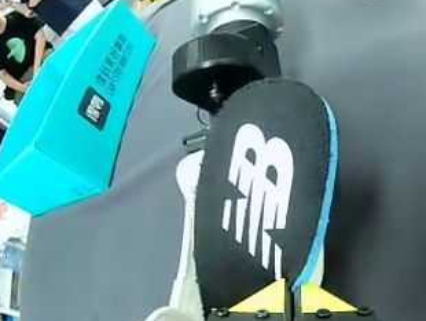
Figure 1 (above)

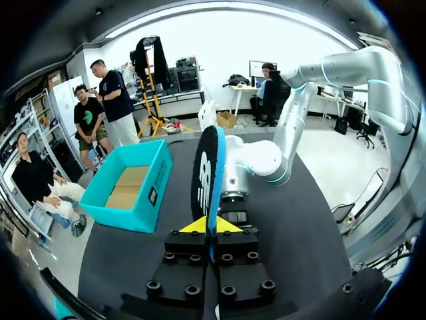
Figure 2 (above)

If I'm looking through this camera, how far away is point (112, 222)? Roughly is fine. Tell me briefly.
Somewhere near 384 millimetres.
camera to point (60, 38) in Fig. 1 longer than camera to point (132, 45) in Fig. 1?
Yes
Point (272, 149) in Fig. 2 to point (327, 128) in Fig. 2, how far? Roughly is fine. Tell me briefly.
I'd say 3433 millimetres.
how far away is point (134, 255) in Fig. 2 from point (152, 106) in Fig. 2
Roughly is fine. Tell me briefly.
My estimate is 3044 millimetres.
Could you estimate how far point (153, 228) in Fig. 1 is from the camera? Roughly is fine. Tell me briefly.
Roughly 336 millimetres from the viewpoint.
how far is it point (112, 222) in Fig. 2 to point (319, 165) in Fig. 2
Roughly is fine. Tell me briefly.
I'd say 2324 millimetres.
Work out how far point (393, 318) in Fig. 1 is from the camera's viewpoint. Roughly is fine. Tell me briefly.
Point (393, 318) in Fig. 1 sits about 161 millimetres away.
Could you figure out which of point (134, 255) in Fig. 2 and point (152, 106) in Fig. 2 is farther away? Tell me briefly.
It would be point (152, 106) in Fig. 2.
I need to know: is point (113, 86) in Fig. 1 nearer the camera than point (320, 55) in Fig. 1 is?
No
